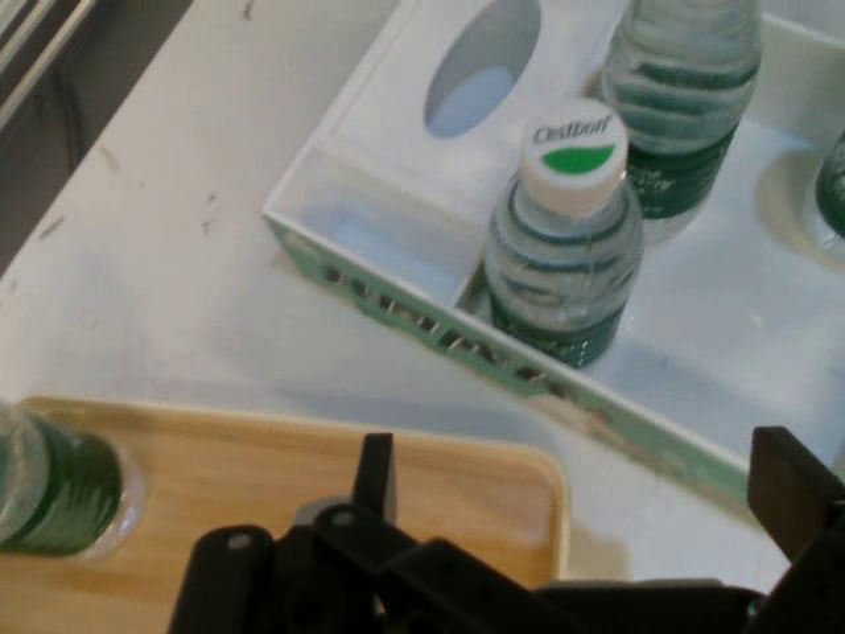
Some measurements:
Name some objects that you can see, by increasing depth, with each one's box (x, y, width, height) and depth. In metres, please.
- clear plastic water bottle: [485, 99, 158, 268], 0.281 m
- clear plastic water bottle: [601, 0, 161, 243], 0.304 m
- clear plastic water bottle: [0, 403, 145, 154], 0.337 m
- wooden tray: [0, 398, 569, 236], 0.395 m
- white storage tray: [265, 0, 580, 506], 0.407 m

